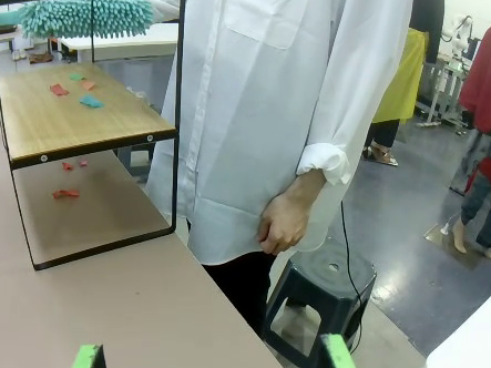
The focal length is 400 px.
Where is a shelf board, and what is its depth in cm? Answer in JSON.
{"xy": [48, 124], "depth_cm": 48.4}
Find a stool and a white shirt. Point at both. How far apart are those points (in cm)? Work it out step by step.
Stool: pixel (314, 279), depth: about 123.2 cm
White shirt: pixel (292, 50), depth: about 55.3 cm
Gap across the image: about 48.1 cm
Depth gap = 123.2 - 55.3 = 67.9 cm
Total distance = sqrt(gap across the image^2 + depth gap^2) = sqrt(48.1^2 + 67.9^2) = 83.2 cm
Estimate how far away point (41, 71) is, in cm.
69.0
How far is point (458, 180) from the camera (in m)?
2.720
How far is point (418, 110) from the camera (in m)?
4.218
